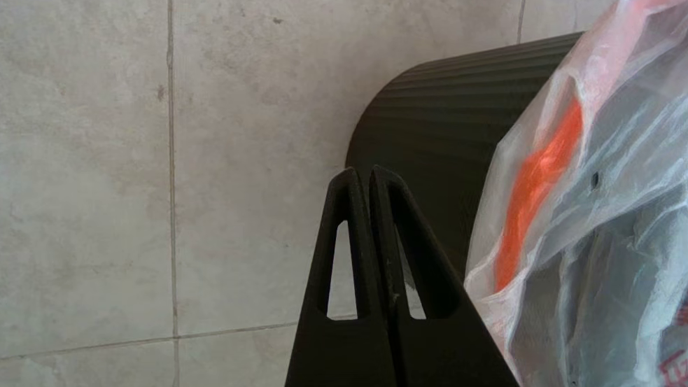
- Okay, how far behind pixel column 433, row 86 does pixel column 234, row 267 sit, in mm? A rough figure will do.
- 61 mm
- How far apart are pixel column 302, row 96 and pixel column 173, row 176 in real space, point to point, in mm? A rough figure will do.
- 118 mm
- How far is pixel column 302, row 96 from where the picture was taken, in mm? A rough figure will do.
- 363 mm
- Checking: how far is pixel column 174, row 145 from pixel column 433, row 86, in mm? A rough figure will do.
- 190 mm
